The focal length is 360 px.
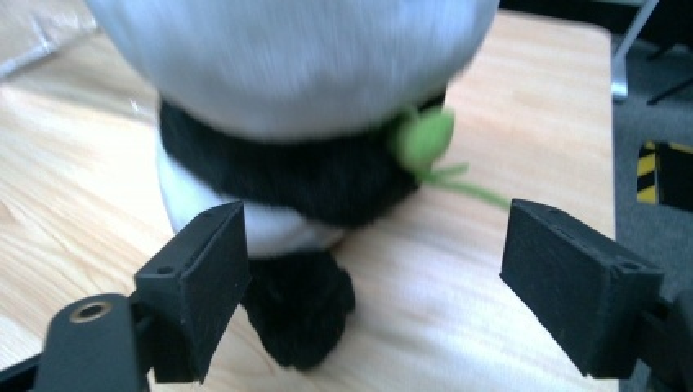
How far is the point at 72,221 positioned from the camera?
8.66 inches

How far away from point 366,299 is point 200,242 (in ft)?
0.43

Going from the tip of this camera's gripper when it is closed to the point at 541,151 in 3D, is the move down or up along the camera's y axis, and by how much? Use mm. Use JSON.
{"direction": "up", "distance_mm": 40}

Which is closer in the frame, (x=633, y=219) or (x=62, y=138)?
(x=62, y=138)

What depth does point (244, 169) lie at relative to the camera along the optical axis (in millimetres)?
118

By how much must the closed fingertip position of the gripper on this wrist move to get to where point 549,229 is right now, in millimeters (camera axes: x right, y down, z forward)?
(36, 1, -34)

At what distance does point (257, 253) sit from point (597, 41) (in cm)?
44.5

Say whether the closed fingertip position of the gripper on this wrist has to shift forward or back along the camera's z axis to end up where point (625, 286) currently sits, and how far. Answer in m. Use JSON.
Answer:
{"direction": "back", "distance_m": 0.050}

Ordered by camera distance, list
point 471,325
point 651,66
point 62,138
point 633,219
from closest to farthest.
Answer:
point 471,325
point 62,138
point 633,219
point 651,66

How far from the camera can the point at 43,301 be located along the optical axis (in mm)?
185

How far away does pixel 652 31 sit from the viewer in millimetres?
1602

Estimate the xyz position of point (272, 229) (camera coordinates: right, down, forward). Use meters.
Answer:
(-0.027, 0.012, 0.129)

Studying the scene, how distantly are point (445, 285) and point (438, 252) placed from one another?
2.1 centimetres

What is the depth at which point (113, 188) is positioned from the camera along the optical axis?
0.24m

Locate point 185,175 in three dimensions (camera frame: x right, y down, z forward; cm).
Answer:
(-5.7, -0.7, 12.6)

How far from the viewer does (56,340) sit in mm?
51

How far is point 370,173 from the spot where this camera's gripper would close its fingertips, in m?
0.01

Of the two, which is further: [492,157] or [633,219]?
[633,219]

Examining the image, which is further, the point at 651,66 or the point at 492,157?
the point at 651,66

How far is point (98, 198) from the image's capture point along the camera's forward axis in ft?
0.76

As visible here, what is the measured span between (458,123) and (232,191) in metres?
0.22

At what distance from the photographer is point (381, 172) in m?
0.12

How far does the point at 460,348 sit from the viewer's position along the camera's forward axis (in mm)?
171

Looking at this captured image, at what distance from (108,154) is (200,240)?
0.24 meters

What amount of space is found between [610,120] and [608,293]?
11.56 inches

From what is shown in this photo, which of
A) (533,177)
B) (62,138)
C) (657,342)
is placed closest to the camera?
(657,342)

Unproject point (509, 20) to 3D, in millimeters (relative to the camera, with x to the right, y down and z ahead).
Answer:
(197, -212, 427)
